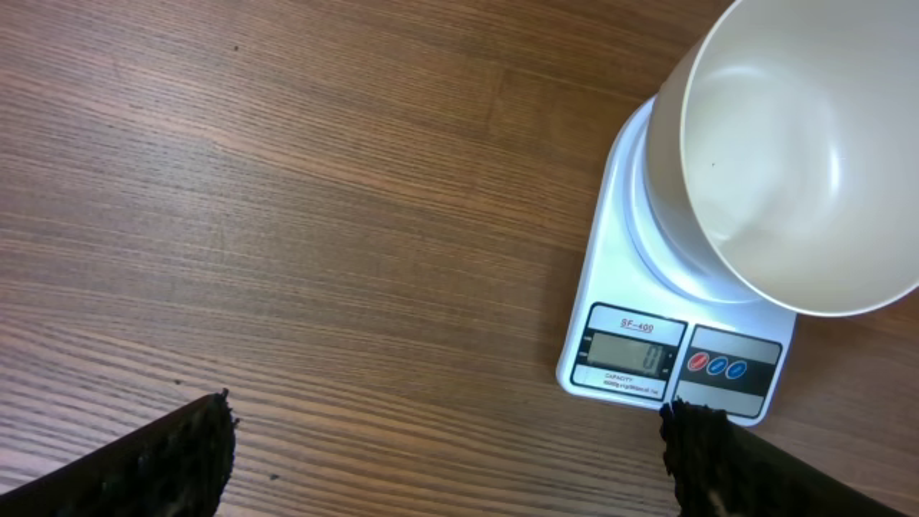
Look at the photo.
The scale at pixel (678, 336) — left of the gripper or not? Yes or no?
No.
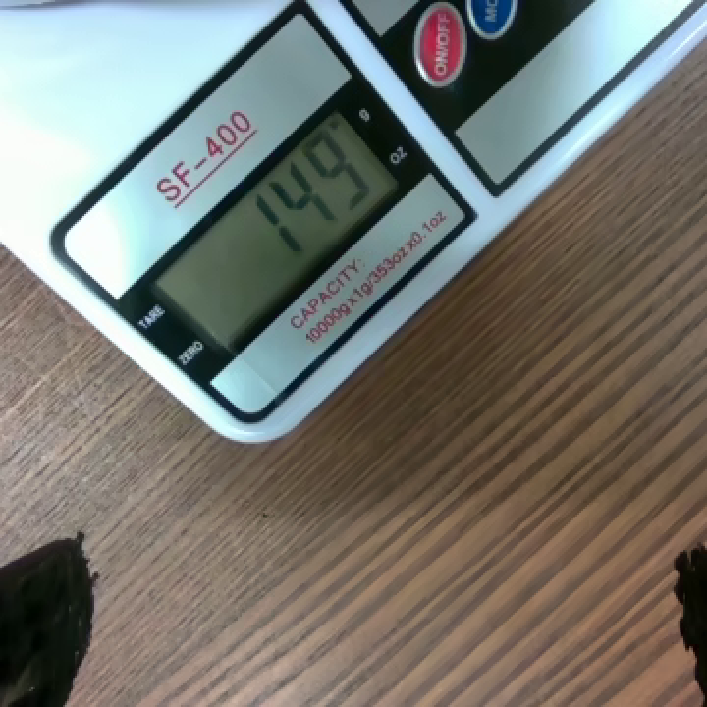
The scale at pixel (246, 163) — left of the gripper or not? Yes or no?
Yes.
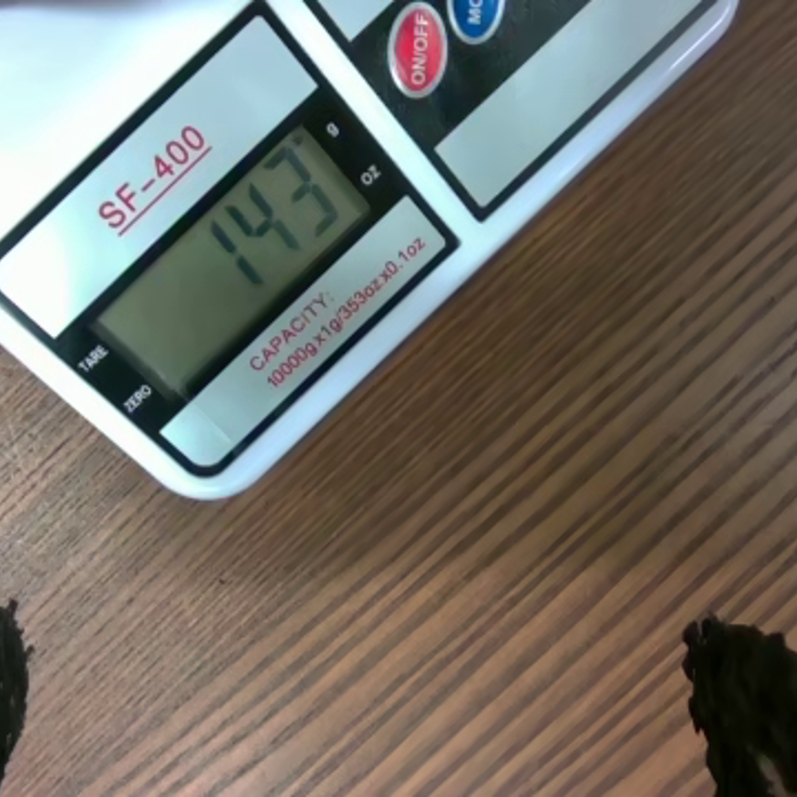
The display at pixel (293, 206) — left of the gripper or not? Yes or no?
Yes.
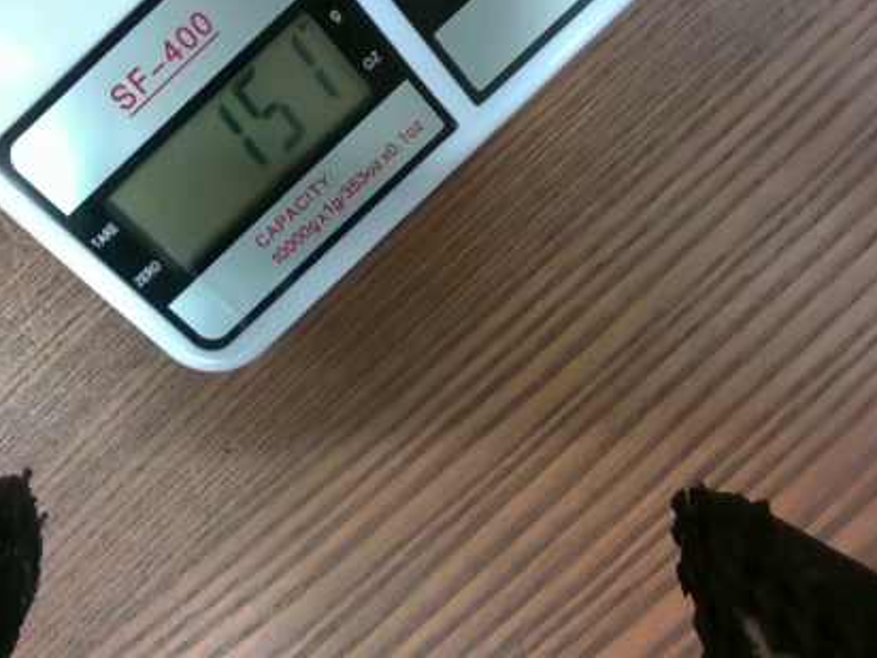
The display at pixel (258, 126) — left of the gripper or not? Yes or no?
Yes.
